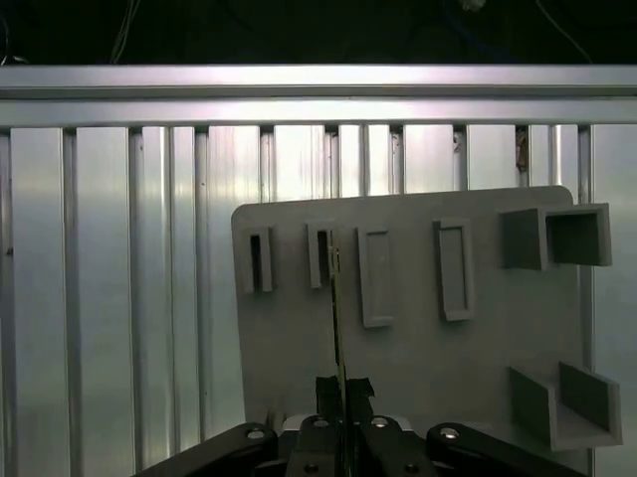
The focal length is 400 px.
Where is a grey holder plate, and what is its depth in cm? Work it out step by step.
Location: (463, 328)
Edges: (240, 336), (580, 316)
Size in pixels = √((580 − 240)² + (336 − 316)²) = 341 px
Physical size ≈ 20.6 cm
Depth = focal length × physical size ÷ size in pixels = 400 × 20.6 ÷ 341 = 24.2 cm
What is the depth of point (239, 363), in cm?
24.0
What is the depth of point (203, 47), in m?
1.051
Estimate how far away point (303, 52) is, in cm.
105.7
